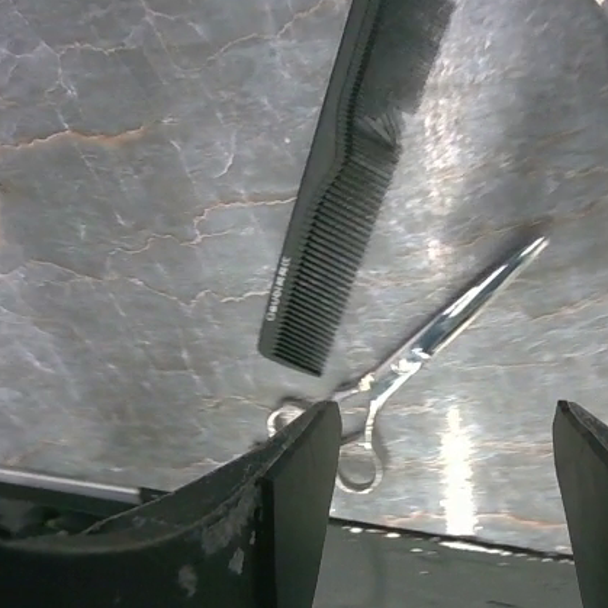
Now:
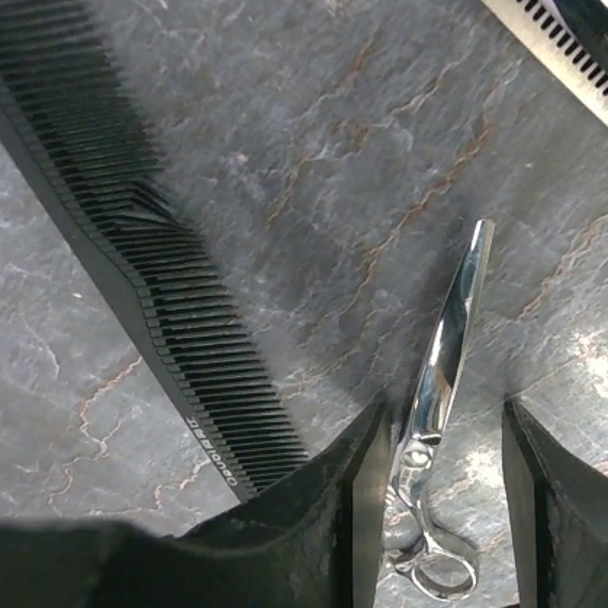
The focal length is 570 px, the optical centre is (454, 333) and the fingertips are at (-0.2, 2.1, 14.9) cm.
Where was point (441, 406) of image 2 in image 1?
[445, 340]
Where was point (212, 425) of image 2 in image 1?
[294, 271]
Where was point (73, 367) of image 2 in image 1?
[235, 178]
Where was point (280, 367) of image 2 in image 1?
[372, 261]
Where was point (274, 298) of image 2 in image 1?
[406, 220]
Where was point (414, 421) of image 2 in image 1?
[420, 339]
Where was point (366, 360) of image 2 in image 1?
[427, 290]
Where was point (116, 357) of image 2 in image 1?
[271, 190]
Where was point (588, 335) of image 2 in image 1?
[563, 354]
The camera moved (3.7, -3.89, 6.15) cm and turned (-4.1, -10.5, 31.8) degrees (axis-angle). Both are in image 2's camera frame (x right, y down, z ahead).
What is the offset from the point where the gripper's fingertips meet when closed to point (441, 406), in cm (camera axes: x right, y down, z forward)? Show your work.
Match in image 1: (445, 340)
Lens distortion: small
Corrected for the turn = (445, 340) rotated by (4.1, 10.5, -31.8) degrees = (539, 276)
Shift in y = 276 − 406 = -130 px
Pixels from centre = 276 − 333 = -57 px
Depth = (focal length × move down − pixels from centre × move ahead) ÷ shift = (570 × (-3.89) − (-57) × 6.15) ÷ (-130) = (-2217.3 − (-350.55)) ÷ (-130) = -1866.75 ÷ (-130) = 14.4 cm
Right of the camera = (x − centre x) × depth ÷ focal length = (441 − 454) × 14.4 ÷ 570 = -0.3 cm
Down from the camera = (y − centre y) × depth ÷ focal length = (406 − 333) × 14.4 ÷ 570 = 1.8 cm
From the fingertips = (right, down, depth) − fingertips = (-0.3, 1.8, 14.4) − (-0.2, 2.1, 14.9) = (-0.1, -0.3, -0.5) cm
Is that point where the fingertips would close? yes
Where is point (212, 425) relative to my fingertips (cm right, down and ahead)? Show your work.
Match in image 1: (294, 271)
Lens distortion: small
Corrected for the turn = (294, 271) rotated by (4.1, 10.5, -31.8) degrees = (378, 298)
Shift in x = 378 − 212 = 166 px
Pixels from centre = 378 − 454 = -76 px
Depth = (focal length × move right − pixels from centre × move ahead) ÷ shift = (570 × 3.7 − (-76) × 6.15) ÷ 166 = (2109 − (-467.4)) ÷ 166 = 2576.4 ÷ 166 = 15.5 cm
Right of the camera = (x − centre x) × depth ÷ focal length = (212 − 454) × 15.5 ÷ 570 = -6.6 cm
Down from the camera = (y − centre y) × depth ÷ focal length = (425 − 333) × 15.5 ÷ 570 = 2.5 cm
From the fingertips = (right, down, depth) − fingertips = (-6.6, 2.5, 15.5) − (-0.2, 2.1, 14.9) = (-6.4, 0.4, 0.6) cm
Is that point where the fingertips would close? no
